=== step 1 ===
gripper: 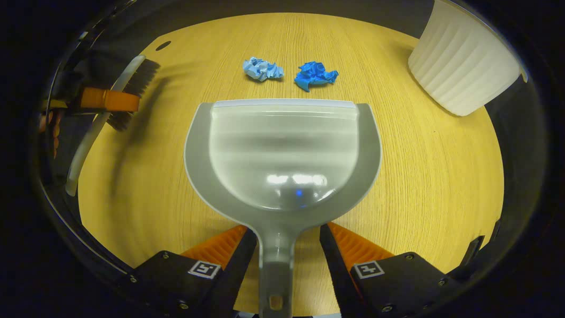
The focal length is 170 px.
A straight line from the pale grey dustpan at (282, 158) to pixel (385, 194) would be 117 mm long.
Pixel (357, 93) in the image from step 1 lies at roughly 187 mm from the camera.
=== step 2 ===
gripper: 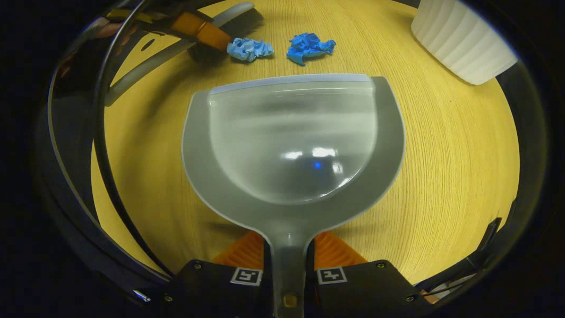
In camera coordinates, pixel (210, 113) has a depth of 155 mm.
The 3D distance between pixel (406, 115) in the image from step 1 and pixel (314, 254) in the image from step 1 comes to 221 mm.
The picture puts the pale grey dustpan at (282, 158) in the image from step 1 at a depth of 158 mm.
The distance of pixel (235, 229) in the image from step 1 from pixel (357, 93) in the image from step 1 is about 220 mm.
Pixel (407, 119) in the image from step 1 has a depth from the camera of 175 mm.
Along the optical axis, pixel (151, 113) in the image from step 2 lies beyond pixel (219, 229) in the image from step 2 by 28 mm.
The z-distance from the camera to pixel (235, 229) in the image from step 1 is 130 mm.
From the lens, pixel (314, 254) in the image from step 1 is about 139 mm away.
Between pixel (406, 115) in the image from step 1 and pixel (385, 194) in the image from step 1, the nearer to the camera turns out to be pixel (385, 194) in the image from step 1.
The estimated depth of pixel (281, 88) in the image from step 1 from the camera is 191 mm.
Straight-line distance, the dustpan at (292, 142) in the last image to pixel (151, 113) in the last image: 203 mm.
